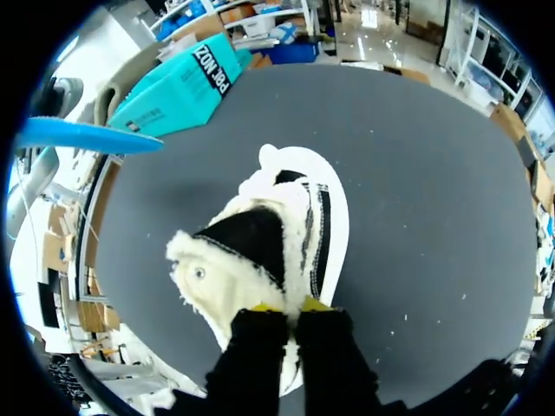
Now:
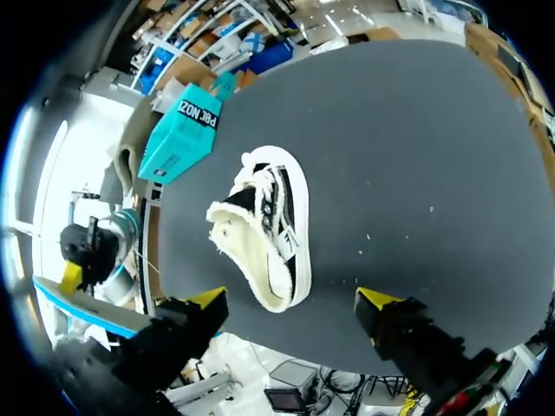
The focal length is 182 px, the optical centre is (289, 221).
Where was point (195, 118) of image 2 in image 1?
[207, 72]
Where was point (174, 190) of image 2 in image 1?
[144, 155]
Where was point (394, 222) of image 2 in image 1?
[432, 305]
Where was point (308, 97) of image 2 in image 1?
[368, 113]
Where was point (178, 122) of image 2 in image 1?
[185, 68]
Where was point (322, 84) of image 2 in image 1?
[386, 107]
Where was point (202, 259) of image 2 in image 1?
[154, 269]
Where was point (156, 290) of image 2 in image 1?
[92, 258]
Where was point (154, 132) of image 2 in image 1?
[148, 75]
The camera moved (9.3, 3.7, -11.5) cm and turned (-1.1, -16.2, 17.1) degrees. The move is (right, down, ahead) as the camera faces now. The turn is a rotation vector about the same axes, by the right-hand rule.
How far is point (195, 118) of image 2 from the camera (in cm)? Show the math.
Match in image 1: (207, 72)
Lens distortion: too large to triangulate
Depth ≈ 41.0 cm
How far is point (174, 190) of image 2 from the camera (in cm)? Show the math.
Match in image 1: (144, 155)
Lens distortion: too large to triangulate
Depth ≈ 58.0 cm
